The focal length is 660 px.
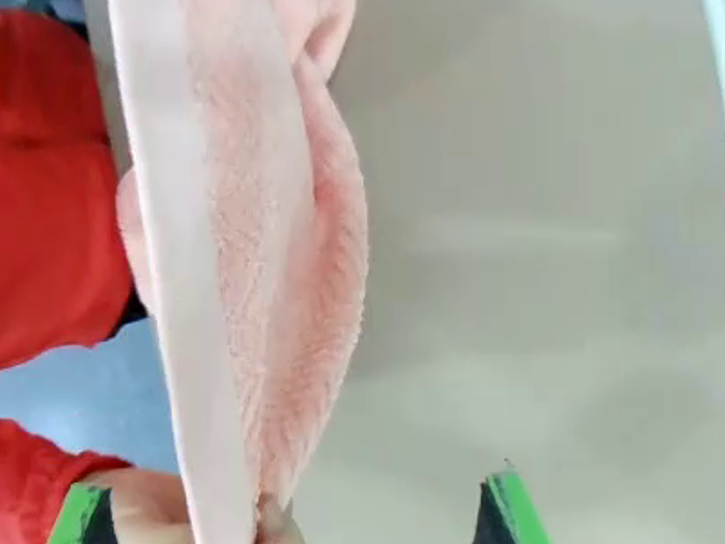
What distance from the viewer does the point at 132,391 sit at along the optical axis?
1855mm

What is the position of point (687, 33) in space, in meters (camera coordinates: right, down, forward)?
(0.271, -0.198, 0.475)

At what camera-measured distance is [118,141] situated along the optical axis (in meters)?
0.670

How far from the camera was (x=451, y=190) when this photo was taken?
56.7 cm

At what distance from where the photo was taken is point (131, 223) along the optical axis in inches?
26.27

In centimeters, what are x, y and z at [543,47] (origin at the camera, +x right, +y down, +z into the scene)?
(15.3, -18.8, 51.7)

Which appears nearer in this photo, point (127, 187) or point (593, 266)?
point (593, 266)

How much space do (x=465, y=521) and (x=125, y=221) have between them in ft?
1.551

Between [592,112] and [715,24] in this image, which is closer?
[592,112]

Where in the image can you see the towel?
(230, 232)

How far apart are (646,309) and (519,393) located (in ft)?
0.453

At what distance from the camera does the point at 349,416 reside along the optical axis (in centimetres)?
64.2

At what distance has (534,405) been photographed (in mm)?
582

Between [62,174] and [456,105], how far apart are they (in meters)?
0.380

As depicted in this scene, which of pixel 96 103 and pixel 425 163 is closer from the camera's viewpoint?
pixel 425 163

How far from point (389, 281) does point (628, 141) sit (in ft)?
0.807

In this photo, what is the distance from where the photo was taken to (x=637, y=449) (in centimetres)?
55.7

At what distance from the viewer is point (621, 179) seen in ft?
1.704
